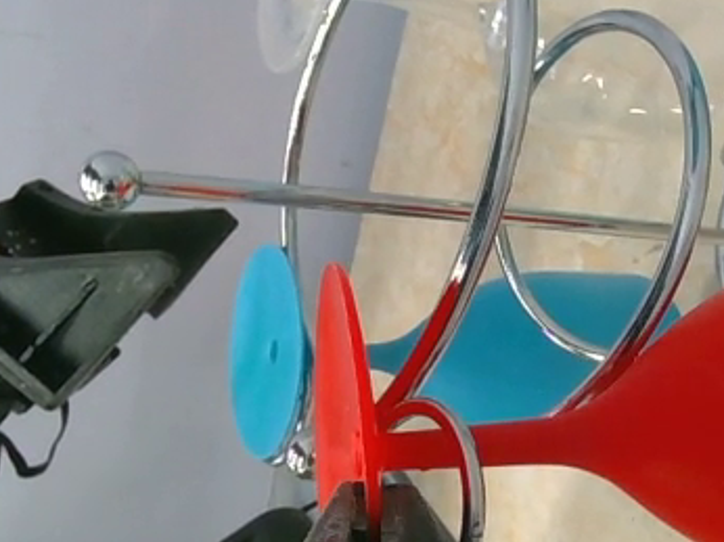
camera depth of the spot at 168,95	0.76 m
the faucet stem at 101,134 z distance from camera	faucet stem not visible
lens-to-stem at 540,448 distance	0.16 m
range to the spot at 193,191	0.22 m
